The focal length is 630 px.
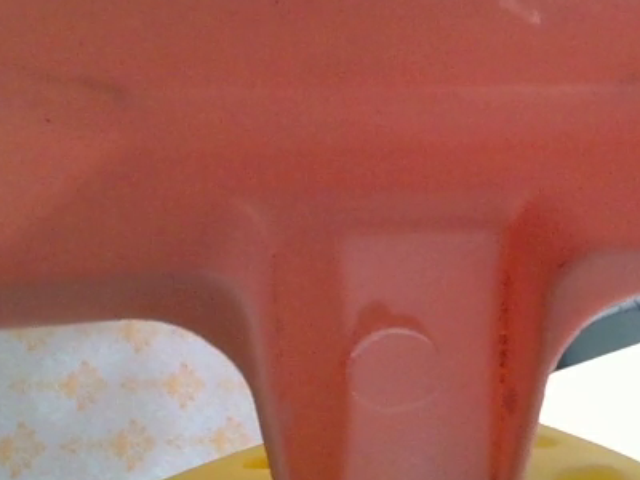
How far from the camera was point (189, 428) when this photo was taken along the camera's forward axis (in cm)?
83.6

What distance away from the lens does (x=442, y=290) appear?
5.9 centimetres

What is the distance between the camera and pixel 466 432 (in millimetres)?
65

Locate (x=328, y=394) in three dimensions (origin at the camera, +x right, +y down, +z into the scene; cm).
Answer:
(0.1, 1.5, 6.3)

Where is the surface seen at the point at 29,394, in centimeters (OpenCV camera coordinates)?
(-34.2, 18.3, 79.3)

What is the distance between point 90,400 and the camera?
81.1 cm

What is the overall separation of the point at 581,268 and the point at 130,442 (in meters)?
0.835

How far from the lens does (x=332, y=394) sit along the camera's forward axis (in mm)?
63

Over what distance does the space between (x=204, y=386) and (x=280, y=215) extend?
83.7cm

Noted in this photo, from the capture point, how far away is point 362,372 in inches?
2.45

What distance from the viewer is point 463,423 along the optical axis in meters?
0.065

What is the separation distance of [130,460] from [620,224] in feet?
2.724

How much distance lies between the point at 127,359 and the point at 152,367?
0.033 meters

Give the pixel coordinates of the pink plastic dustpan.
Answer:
(399,69)

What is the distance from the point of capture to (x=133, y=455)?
80.3 centimetres
